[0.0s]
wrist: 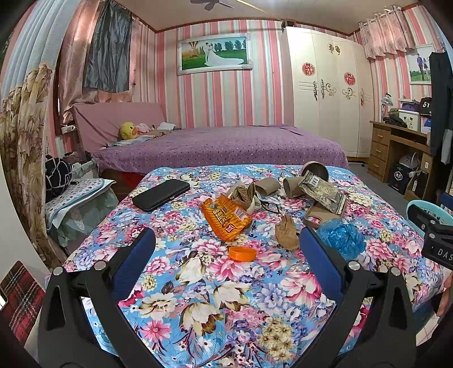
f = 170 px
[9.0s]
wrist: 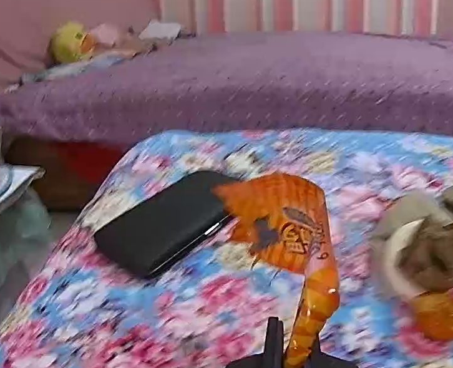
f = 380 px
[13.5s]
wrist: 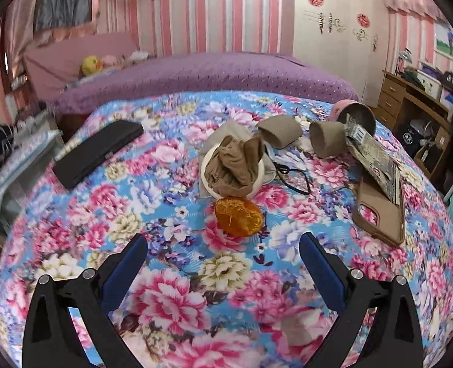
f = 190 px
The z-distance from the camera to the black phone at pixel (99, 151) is 21.0 cm.
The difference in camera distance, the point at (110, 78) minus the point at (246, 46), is -120.0 cm.
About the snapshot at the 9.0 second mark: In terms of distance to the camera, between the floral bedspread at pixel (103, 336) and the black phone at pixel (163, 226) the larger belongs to the black phone.
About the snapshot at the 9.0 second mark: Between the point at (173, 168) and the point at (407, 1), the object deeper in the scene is the point at (407, 1).
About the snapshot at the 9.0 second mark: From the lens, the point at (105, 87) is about 118.1 cm away.
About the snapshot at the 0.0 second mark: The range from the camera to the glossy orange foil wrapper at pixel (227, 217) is 31.6 cm.
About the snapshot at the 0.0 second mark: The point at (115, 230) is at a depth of 28.7 cm.
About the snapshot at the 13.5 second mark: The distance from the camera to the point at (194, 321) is 9.7 cm.
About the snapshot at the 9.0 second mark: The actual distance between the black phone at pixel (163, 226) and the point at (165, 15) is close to 300.3 cm.
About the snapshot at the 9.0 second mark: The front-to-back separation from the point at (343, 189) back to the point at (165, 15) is 255.8 cm.
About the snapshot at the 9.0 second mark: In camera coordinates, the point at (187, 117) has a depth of 108.5 cm.
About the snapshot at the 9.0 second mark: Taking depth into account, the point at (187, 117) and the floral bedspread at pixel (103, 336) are 90.0 cm apart.
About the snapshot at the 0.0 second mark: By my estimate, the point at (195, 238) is 28.3 cm from the camera.
